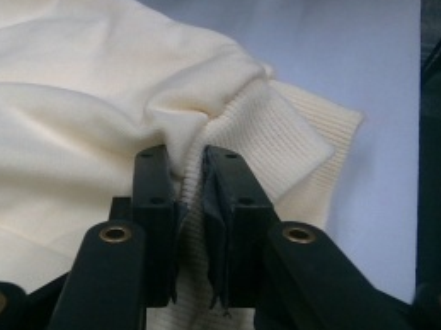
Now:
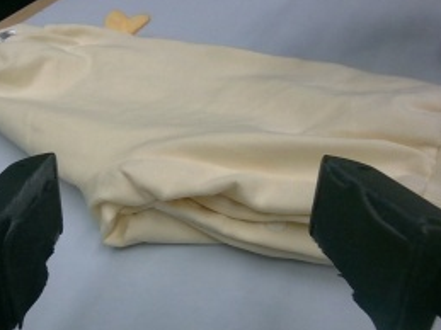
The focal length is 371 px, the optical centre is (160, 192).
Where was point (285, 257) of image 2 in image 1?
hidden
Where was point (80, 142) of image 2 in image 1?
out of view
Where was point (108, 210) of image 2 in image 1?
out of view
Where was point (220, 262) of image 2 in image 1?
out of view
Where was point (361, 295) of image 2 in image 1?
on the gripper
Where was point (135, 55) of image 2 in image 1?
out of view
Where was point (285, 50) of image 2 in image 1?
out of view
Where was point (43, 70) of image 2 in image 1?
out of view
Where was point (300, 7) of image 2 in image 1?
out of view
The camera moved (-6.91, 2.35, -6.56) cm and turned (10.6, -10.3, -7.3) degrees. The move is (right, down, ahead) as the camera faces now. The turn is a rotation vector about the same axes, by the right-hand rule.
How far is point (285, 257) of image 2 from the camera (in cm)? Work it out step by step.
In image 1: hidden, so can't triangulate
Depth ≈ 17.5 cm
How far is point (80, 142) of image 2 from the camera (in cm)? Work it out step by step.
In image 1: out of view, so can't triangulate
Depth ≈ 21.8 cm
